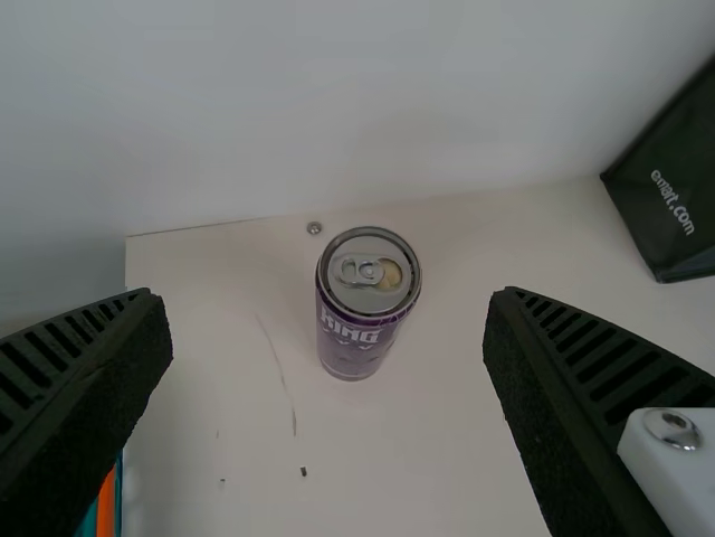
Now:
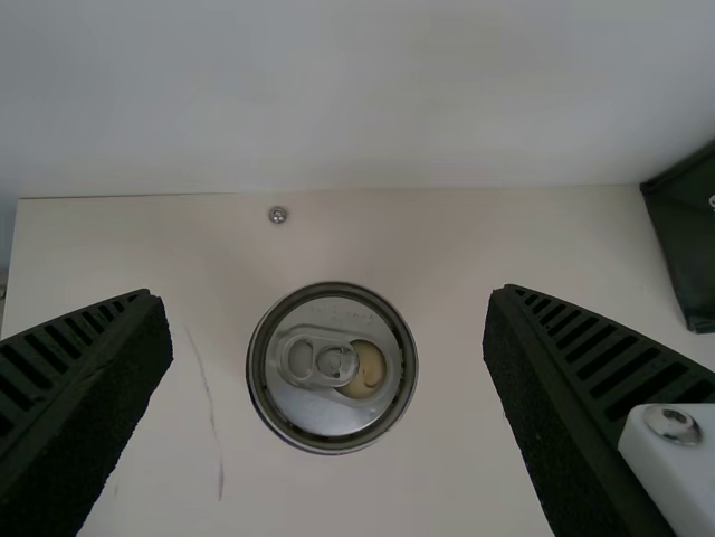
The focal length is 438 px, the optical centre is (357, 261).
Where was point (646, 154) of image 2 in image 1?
[593, 148]
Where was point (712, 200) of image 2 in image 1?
[653, 175]
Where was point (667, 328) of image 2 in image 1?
[639, 283]
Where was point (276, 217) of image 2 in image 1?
[313, 230]
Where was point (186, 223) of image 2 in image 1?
[247, 241]
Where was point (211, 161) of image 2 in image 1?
[264, 190]
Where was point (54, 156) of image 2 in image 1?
[157, 197]
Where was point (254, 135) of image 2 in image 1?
[294, 166]
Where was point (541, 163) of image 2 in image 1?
[511, 165]
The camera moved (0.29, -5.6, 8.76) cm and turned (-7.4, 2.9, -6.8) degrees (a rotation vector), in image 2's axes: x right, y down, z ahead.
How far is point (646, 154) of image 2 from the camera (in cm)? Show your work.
Match in image 1: (593, 148)
Lens distortion: small
Corrected for the turn = (593, 148) rotated by (7.4, -2.9, 6.8) degrees = (589, 118)
Parallax in x = 589 − 646 = -57 px
Pixels from centre = 589 − 357 = 232 px
Depth = (focal length × move right − pixels from centre × move ahead) ÷ parallax = (438 × 0.29 − 232 × 8.76) ÷ (-57) = (127.02 − 2032.32) ÷ (-57) = -1905.3 ÷ (-57) = 33.4 cm
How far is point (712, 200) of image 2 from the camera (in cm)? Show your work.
Match in image 1: (653, 175)
Lens distortion: small
Corrected for the turn = (653, 175) rotated by (7.4, -2.9, 6.8) degrees = (641, 153)
Parallax in x = 641 − 712 = -71 px
Pixels from centre = 641 − 357 = 284 px
Depth = (focal length × move right − pixels from centre × move ahead) ÷ parallax = (438 × 0.29 − 284 × 8.76) ÷ (-71) = (127.02 − 2487.84) ÷ (-71) = -2360.82 ÷ (-71) = 33.3 cm
